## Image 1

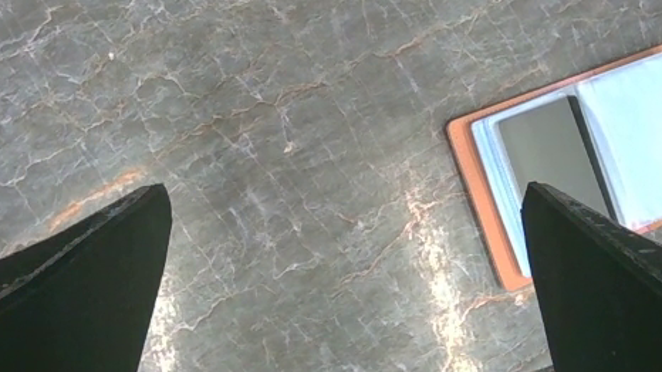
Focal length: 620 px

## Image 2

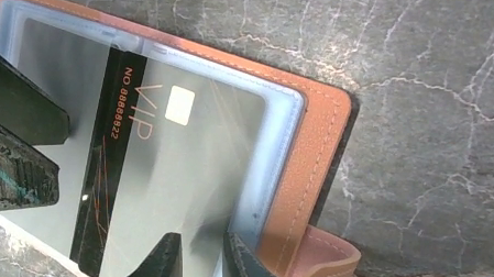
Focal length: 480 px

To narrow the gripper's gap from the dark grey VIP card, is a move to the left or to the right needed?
left
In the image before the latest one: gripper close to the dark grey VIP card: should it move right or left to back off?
left
